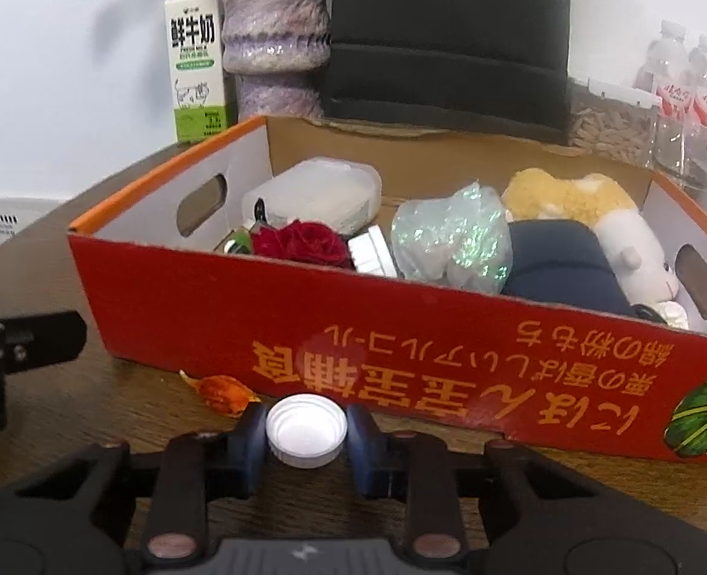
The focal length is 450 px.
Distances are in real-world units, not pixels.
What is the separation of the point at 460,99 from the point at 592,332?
0.382 m

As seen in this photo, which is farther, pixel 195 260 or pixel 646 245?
pixel 646 245

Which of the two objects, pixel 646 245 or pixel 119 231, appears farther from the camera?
pixel 646 245

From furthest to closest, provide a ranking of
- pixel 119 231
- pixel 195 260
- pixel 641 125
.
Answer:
pixel 641 125 → pixel 119 231 → pixel 195 260

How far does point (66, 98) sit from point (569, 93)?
2.775 ft

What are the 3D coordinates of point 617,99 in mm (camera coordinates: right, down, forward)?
(284, -200, 388)

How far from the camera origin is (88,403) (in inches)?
7.02

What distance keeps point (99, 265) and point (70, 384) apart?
6.9 cm

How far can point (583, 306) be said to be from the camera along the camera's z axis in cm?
19.3

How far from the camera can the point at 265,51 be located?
17.81 inches

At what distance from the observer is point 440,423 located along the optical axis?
172 mm

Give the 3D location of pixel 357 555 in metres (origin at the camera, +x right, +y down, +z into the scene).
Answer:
(0.001, 0.036, 0.053)

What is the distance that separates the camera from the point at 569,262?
21.9cm

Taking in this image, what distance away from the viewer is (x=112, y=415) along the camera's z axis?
0.174 m

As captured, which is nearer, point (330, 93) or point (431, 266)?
point (431, 266)

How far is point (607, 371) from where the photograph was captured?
138 mm

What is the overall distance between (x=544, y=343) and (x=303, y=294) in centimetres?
8.2

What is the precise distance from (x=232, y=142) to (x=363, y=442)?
258 mm

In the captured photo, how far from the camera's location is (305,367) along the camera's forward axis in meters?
0.169

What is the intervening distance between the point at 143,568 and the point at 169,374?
0.162 m

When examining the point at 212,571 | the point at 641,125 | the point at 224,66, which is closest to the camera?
the point at 212,571

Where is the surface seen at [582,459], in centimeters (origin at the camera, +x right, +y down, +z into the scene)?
(9.8, 7.0, 16.2)

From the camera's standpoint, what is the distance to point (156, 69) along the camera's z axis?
24.57 inches
